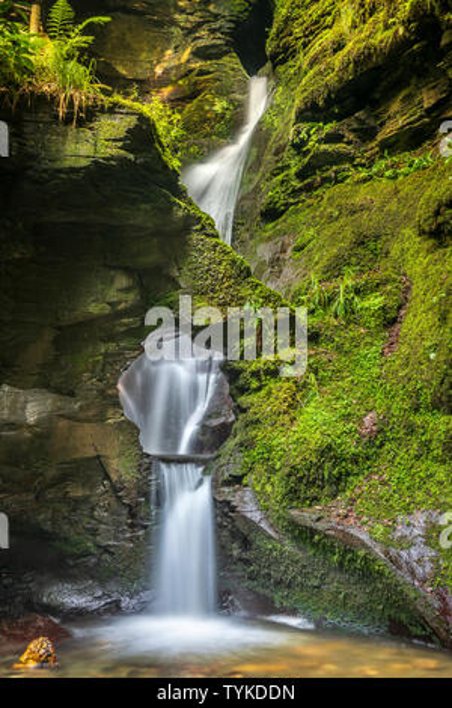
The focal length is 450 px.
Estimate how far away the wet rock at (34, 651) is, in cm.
351.6
